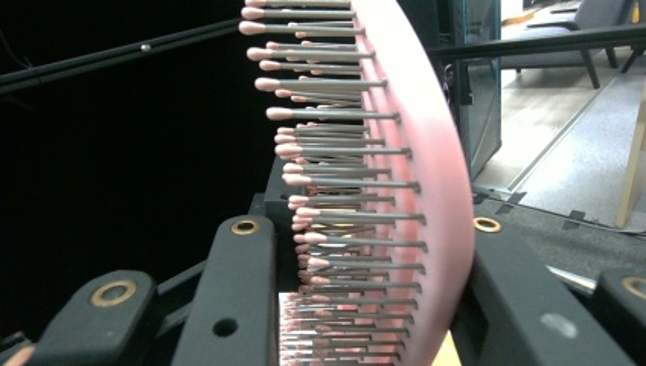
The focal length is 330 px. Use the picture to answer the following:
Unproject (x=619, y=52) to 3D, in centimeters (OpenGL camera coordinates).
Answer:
(263.3, 116.1, -291.2)

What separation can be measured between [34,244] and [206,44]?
0.788m

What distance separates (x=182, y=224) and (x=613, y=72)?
3.492 m

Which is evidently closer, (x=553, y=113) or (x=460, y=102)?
(x=460, y=102)

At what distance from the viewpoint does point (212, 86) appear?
3.682ft

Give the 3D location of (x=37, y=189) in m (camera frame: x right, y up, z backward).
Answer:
(-0.807, -0.017, -0.929)

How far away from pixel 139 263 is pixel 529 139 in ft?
7.340

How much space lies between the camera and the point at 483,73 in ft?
5.111

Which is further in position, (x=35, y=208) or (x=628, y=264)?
(x=628, y=264)

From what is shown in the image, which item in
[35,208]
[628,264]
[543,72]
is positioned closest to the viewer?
[35,208]

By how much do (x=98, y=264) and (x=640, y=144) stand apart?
1843 millimetres

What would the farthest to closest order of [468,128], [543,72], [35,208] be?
1. [543,72]
2. [468,128]
3. [35,208]

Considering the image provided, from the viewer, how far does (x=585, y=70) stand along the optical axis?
2.935 meters

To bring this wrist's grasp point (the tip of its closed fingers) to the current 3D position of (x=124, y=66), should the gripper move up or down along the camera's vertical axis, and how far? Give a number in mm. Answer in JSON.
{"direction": "up", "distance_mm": 350}

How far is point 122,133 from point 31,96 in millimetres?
225

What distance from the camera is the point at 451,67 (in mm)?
1392

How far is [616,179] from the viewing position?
5.065 feet

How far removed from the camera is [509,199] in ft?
5.276

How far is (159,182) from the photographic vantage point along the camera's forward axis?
1102mm

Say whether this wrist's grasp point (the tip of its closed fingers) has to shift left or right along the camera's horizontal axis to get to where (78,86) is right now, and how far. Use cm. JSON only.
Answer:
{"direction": "left", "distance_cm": 69.1}

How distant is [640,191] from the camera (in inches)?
52.22

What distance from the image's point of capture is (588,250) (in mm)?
1242

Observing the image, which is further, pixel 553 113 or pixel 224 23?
pixel 553 113

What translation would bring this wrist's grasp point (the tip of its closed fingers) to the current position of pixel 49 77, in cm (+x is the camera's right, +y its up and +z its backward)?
(-70.0, 27.9, -71.9)

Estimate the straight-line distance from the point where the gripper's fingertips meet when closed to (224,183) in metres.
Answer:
1.188

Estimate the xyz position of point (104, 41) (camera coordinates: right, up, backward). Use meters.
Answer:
(-0.600, 0.391, -0.903)

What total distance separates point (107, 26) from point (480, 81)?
147.7 cm
